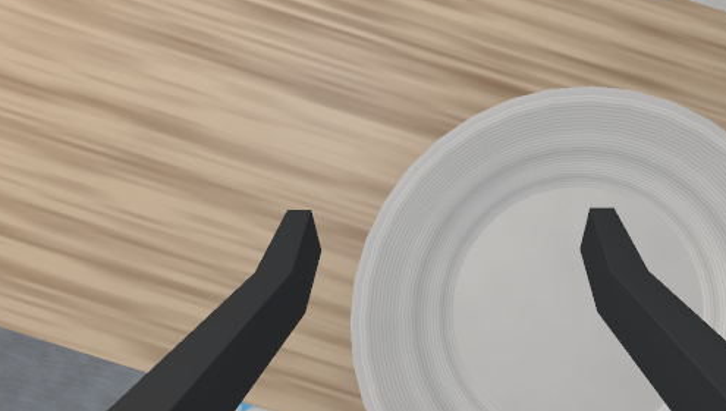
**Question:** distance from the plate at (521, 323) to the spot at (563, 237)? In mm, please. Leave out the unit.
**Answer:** 41

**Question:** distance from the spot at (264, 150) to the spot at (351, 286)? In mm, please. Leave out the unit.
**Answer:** 70

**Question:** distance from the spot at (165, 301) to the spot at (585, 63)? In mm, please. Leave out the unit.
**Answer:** 210

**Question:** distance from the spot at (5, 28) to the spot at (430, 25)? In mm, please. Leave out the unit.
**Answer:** 184

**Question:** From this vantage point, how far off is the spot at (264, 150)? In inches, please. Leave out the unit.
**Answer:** 8.7

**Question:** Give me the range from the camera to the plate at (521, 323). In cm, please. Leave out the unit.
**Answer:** 20.6

